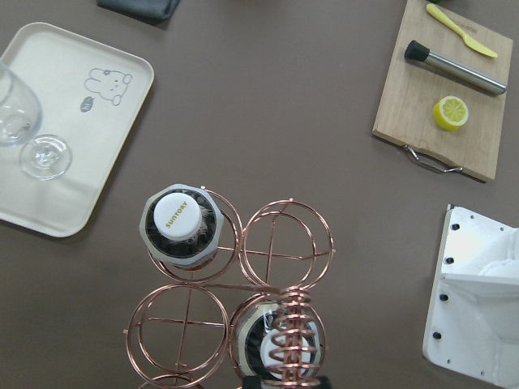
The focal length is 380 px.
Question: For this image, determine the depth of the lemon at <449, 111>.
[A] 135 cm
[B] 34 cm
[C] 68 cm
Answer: [C]

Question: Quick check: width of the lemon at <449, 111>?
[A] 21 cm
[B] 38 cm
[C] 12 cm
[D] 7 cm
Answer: [D]

